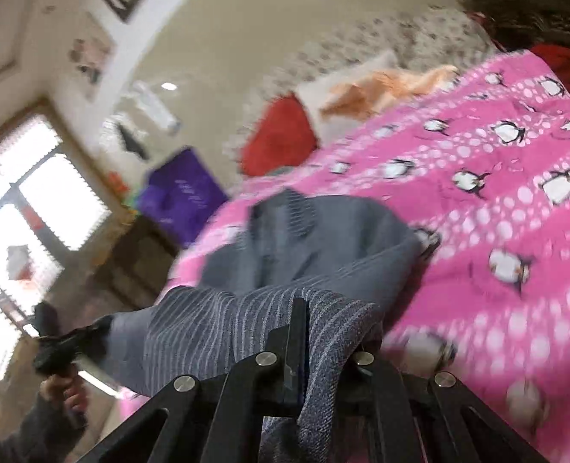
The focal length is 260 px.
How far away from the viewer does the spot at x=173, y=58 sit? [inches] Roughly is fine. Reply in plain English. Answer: Measured from the camera, the spot at x=173, y=58 is 50in away.
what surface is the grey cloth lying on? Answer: It's on a bright pink cover printed with penguins and pale dots.
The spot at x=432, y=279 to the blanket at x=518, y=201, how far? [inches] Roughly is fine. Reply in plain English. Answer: Measured in 3D, the distance from the spot at x=432, y=279 to the blanket at x=518, y=201 is 5in.
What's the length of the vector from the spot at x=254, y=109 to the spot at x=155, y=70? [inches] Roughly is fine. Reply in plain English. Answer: Measured in 3D, the distance from the spot at x=254, y=109 to the spot at x=155, y=70 is 37in.
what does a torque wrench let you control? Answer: It lets you tighten a bolt to a set torque.
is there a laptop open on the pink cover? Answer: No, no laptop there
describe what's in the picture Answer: A tilted view of a room shows a dark gripper near grey fabric on a pink penguin-print cover, with a red cushion behind, a bright window at the left and another dark device at the left edge.
